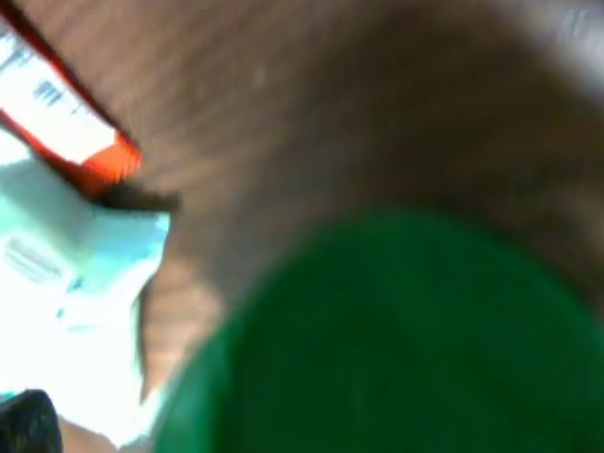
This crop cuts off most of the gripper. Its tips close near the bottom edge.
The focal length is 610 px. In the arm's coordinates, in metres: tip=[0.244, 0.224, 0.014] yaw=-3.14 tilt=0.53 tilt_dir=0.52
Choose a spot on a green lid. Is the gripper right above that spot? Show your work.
Green lid: pixel (453, 403)
Going straight down, the gripper lands at: (426, 326)
Gap right in the image ~ 0.013 m
Gap up in the image ~ 0.013 m (measured in the arm's xy plane; from this camera angle, the point appears below the landing spot)
Image right, in the arm's axes = (cos(yaw), sin(yaw)) = (cos(-3.14), sin(-3.14)) = (-1.000, -0.002)
Image up, in the arm's axes = (-sin(yaw), cos(yaw)) = (0.002, -1.000)
Move = gap right * image right + gap up * image up = 0.013 * (-1.000, -0.002) + 0.013 * (0.002, -1.000) = (-0.013, -0.013) m
Target = tip + move = (0.244, 0.224) + (-0.013, -0.013) = (0.231, 0.211) m
Distance to move = sqrt((-0.013)**2 + (-0.013)**2) = 0.018 m
Lined up (within 0.02 m)? 0.018 < 0.02, so yes
